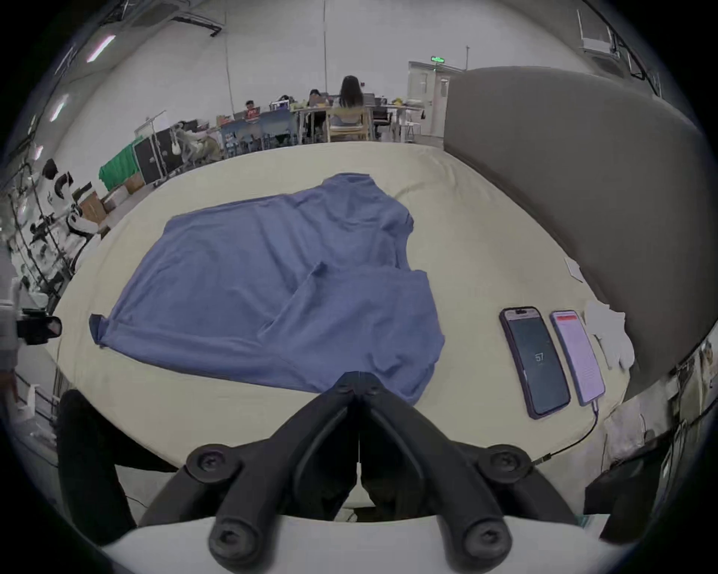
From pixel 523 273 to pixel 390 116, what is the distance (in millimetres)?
4691

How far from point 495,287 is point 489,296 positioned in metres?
0.028

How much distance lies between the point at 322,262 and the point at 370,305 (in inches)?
4.19

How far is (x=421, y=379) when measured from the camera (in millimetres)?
214

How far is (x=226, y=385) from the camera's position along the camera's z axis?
208mm

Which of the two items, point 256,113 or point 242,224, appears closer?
point 242,224

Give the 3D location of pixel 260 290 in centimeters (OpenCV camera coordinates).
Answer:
(-14.9, 0.5, 30.2)

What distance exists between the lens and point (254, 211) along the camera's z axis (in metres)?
0.485

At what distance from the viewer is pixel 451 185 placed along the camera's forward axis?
605 millimetres

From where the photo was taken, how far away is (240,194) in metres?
0.581

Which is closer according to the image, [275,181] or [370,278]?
[370,278]

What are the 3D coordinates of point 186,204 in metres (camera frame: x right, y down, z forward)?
(-0.663, -0.320, 0.602)

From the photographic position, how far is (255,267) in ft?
1.111

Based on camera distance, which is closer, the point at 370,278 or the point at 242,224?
the point at 370,278

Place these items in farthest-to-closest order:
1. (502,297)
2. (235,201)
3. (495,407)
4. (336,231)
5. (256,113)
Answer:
(256,113), (235,201), (336,231), (502,297), (495,407)

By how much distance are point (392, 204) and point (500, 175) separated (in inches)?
21.20

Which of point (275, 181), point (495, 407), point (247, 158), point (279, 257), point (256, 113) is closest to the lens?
point (495, 407)

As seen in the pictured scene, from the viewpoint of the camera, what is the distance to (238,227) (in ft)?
1.429

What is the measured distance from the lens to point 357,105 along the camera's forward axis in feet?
6.633

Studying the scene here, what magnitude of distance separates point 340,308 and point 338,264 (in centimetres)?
9.0

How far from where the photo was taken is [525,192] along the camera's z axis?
0.516m

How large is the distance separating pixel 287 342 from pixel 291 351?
14 mm

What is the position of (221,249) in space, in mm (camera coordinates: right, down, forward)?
(-286, -80, 379)
